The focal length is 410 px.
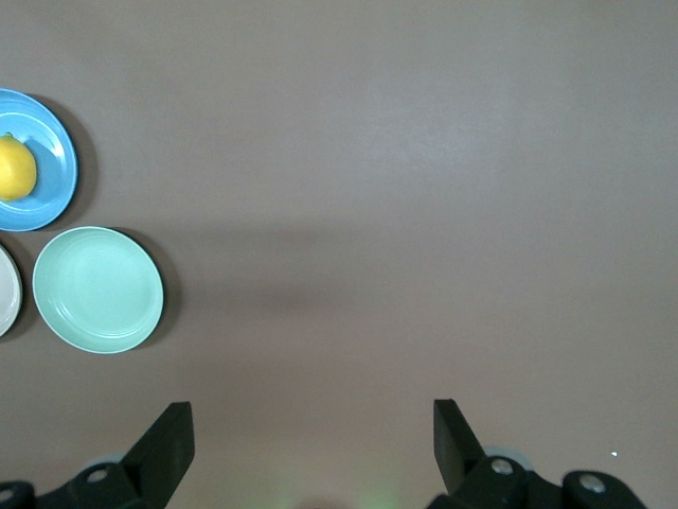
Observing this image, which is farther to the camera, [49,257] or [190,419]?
[49,257]

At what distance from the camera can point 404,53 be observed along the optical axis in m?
0.553

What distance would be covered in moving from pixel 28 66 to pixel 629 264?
0.911 m

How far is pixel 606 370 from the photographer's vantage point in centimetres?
63.1

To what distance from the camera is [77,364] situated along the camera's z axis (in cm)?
66.2

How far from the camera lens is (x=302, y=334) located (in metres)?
0.638

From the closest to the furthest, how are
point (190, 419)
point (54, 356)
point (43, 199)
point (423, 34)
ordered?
1. point (190, 419)
2. point (423, 34)
3. point (43, 199)
4. point (54, 356)

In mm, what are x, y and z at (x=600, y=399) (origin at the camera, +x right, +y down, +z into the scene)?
(408, 226, 641)

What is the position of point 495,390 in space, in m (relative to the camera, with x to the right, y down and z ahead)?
(0.243, 0.212, 0.644)

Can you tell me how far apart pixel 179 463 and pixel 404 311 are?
51.0cm

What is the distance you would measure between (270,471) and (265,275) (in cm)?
34.1

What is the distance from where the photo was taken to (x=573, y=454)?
2.170ft

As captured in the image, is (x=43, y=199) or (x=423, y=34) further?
(x=43, y=199)

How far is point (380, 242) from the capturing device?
60.5cm

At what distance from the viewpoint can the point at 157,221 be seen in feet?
2.005

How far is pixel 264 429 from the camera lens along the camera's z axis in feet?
2.207

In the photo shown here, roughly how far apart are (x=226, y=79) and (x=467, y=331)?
1.672 feet
